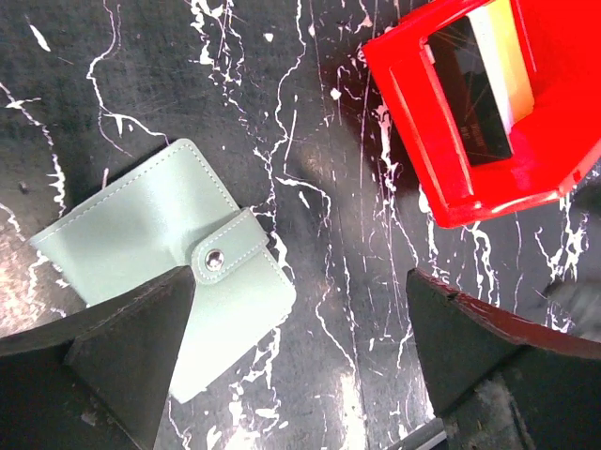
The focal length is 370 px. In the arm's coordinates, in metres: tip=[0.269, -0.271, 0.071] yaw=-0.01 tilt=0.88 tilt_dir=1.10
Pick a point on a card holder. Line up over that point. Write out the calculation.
Card holder: at (167, 216)
Where the gripper would land: (255, 257)
Offset right in the picture ≈ -0.043 m
Offset up in the picture ≈ 0.023 m
Picture right, in the arm's axes = (cos(yaw), sin(yaw)) = (cos(-0.01), sin(-0.01)) = (1.000, -0.010)
Picture up, in the arm's axes = (-sin(yaw), cos(yaw)) = (0.010, 1.000)
Move = offset right × picture right + offset up × picture up = -0.043 × (1.000, -0.010) + 0.023 × (0.010, 1.000) = (-0.043, 0.023) m
Target = tip + move = (0.269, -0.271) + (-0.043, 0.023) = (0.226, -0.248) m
Length of the move = √((-0.043)² + 0.023²) = 0.049 m
Lined up before the move (within 0.02 m)? 0.049 ≥ 0.02, so no
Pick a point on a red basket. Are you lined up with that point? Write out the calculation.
Red basket: at (556, 142)
Where the gripper would land: (255, 257)
Offset right in the picture ≈ 0.184 m
Offset up in the picture ≈ 0.068 m
Picture right, in the arm's axes = (cos(yaw), sin(yaw)) = (cos(-0.01), sin(-0.01)) = (1.000, -0.010)
Picture up, in the arm's axes = (-sin(yaw), cos(yaw)) = (0.010, 1.000)
Move = offset right × picture right + offset up × picture up = 0.184 × (1.000, -0.010) + 0.068 × (0.010, 1.000) = (0.185, 0.066) m
Target = tip + move = (0.269, -0.271) + (0.185, 0.066) = (0.454, -0.205) m
Length of the move = √(0.185² + 0.066²) = 0.196 m
Lined up (within 0.02 m)? 0.196 ≥ 0.02, so no
